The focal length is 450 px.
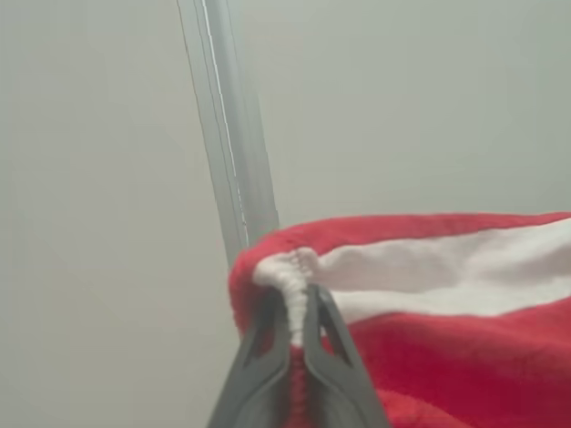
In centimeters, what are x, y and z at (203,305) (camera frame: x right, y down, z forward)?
(-8.7, 9.8, 47.7)

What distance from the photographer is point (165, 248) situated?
0.455 metres

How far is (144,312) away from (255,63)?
11.78 inches

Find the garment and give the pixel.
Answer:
[539,392]

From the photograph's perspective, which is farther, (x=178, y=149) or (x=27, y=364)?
(x=178, y=149)

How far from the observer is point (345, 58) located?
0.607 m

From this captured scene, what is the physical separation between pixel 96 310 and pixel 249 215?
0.192m

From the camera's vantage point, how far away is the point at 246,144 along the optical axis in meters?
0.517

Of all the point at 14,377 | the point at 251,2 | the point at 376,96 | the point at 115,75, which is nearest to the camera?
the point at 14,377

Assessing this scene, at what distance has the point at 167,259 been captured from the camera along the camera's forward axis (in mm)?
456

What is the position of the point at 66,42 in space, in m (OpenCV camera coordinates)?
(-0.189, -0.148, 0.410)

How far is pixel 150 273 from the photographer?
445 millimetres

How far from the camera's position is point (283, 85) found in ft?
1.799

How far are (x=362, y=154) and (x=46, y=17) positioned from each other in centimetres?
38.6

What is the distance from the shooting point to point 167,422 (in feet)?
1.434

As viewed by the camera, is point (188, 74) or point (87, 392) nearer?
point (87, 392)

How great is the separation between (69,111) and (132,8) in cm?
11.9

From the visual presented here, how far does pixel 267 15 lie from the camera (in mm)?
541
